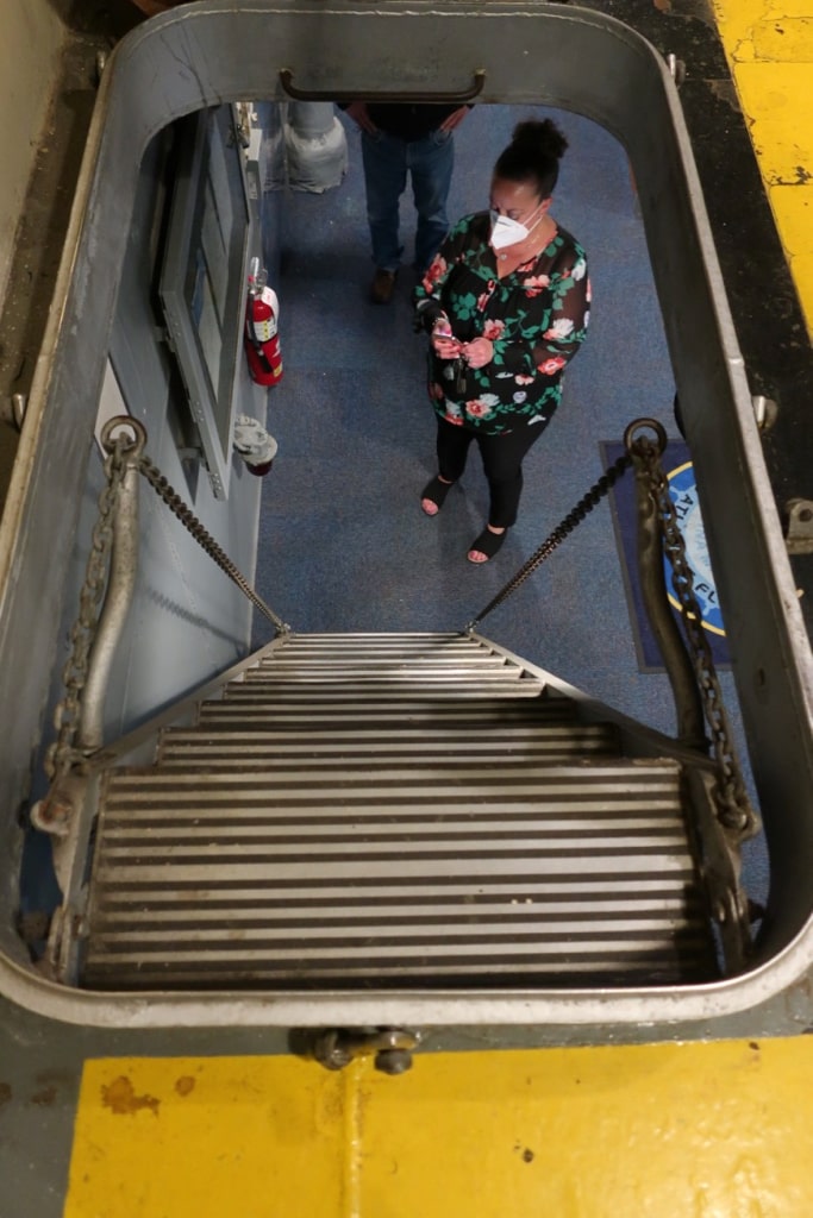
(1) Estimate the camera's range to the stair handrail chain seen at <95, 579>.
Solution: It's 48 in away.
(2) Let me check the distance from the metal pipe seen at <113, 589> to the stair handrail chain seen at <95, 579>.
Solution: It comes to 3 in.
(3) From the camera's point of view, is the surface at <721, 852> more than 80 in away? (yes/no)
Solution: No
(4) distance from the steep metal stairs seen at <392, 833> to the chain seen at <699, 644>?
Solution: The distance is about 18 in.
